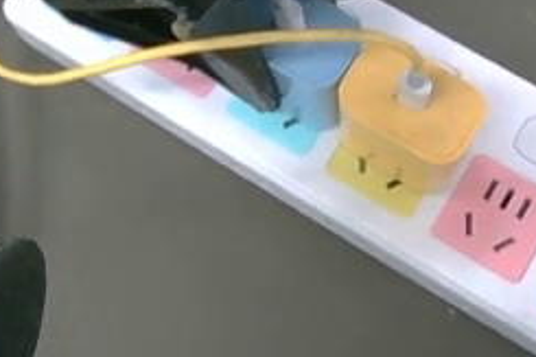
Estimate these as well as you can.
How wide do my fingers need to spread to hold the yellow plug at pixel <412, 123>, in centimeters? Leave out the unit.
4.2

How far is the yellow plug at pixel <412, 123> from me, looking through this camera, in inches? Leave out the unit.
10.0

